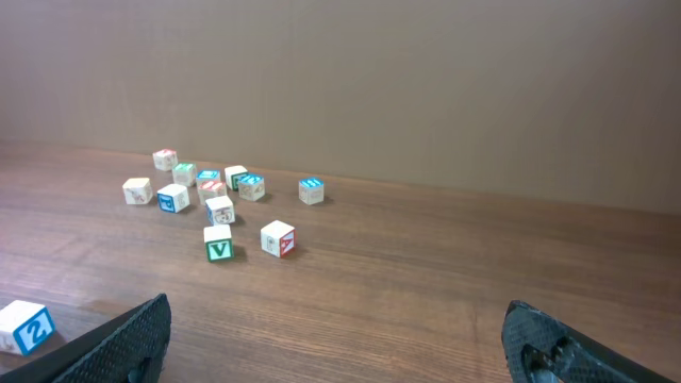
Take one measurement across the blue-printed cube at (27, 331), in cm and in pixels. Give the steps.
Physical size ≈ 4.1 cm
Edges: (27, 302), (27, 354)
Size in pixels = 354 - 302 = 52 px
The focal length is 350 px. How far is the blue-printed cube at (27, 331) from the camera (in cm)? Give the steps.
Depth = focal length * physical size / size in pixels = 350 * 4.1 / 52 = 27.6 cm
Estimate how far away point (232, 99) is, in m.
0.610
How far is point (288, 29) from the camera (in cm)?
54.0
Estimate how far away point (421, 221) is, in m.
0.494
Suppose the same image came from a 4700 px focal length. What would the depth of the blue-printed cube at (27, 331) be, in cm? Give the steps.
Depth = focal length * physical size / size in pixels = 4700 * 4.1 / 52 = 370.6 cm
